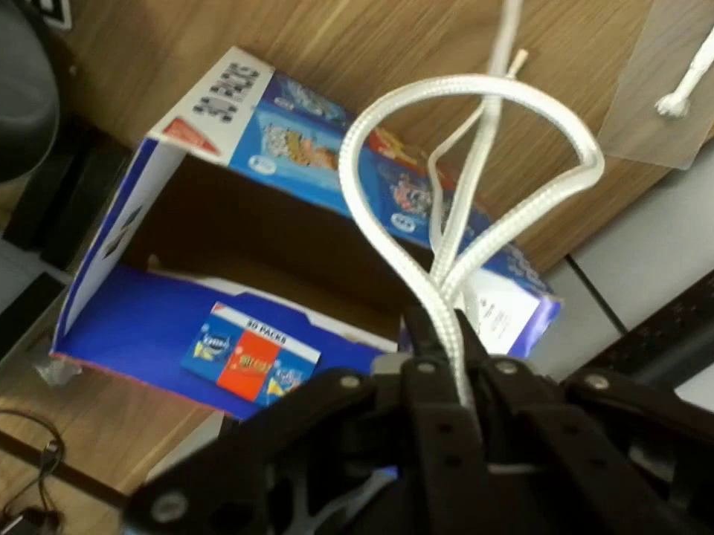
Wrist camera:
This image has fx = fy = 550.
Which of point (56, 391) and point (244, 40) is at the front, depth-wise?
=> Point (244, 40).
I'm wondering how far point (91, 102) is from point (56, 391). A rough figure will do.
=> 14 inches.
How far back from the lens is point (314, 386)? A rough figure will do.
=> 5 inches.
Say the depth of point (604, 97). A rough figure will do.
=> 19 inches.
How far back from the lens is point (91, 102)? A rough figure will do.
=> 19 inches.
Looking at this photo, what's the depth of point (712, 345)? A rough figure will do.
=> 15 inches.
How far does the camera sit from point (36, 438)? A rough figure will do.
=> 27 inches.
